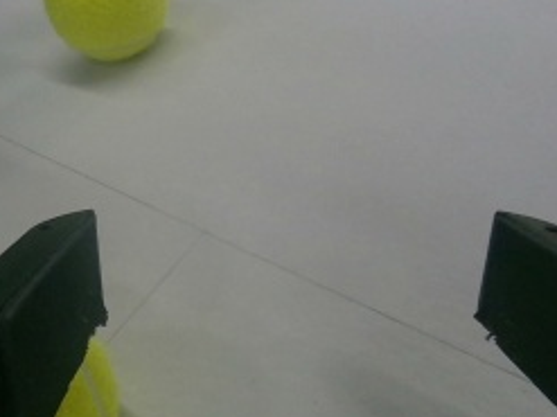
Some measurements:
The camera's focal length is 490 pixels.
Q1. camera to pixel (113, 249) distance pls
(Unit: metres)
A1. 0.189 m

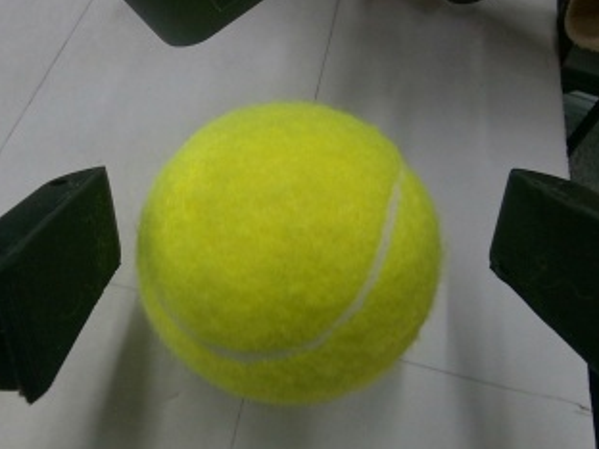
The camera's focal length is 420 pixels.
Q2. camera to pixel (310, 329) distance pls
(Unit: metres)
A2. 0.069 m

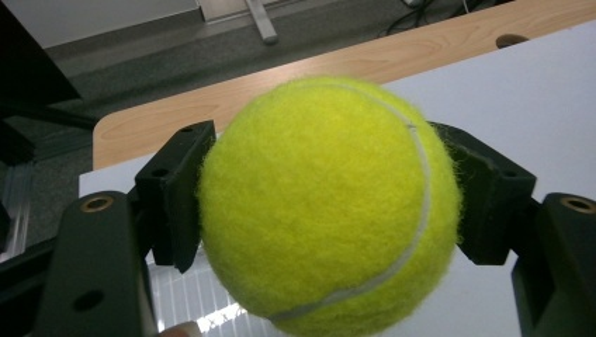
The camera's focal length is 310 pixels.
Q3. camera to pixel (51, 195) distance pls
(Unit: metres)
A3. 1.069 m

